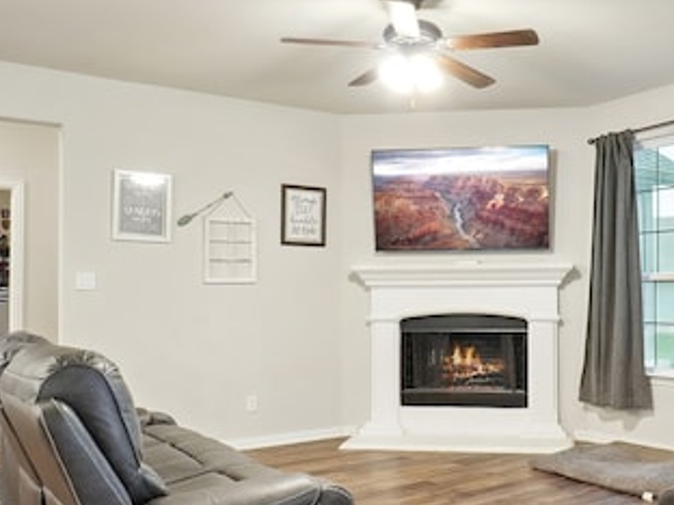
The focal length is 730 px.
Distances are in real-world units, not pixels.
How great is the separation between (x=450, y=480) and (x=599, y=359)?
5.07 ft

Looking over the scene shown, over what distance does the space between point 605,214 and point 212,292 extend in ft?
9.42

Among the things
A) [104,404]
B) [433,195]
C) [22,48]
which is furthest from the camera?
[433,195]

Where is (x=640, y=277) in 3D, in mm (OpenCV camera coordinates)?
(2119, 168, 4803)

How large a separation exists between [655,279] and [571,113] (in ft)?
4.68

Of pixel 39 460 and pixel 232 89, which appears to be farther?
pixel 232 89

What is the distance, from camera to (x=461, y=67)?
3.62 m

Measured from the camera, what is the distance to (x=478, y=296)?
5312 mm

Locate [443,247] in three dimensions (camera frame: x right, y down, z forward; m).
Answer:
(0.82, -0.04, 5.48)

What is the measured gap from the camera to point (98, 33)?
433 cm

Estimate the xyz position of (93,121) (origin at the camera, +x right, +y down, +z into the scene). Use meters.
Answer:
(-1.54, -0.84, 5.18)

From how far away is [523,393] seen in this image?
5185 millimetres

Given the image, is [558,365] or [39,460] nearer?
[39,460]

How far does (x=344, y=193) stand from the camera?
19.2 feet

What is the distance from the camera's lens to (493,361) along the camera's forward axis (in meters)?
5.38

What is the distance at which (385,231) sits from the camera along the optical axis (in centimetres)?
561

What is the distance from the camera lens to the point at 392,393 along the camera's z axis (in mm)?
5421

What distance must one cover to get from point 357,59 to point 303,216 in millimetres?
1566

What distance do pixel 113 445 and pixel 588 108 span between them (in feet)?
14.2

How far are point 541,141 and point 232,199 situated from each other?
233 centimetres

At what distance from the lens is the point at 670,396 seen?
463cm

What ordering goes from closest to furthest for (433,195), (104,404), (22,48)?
1. (104,404)
2. (22,48)
3. (433,195)
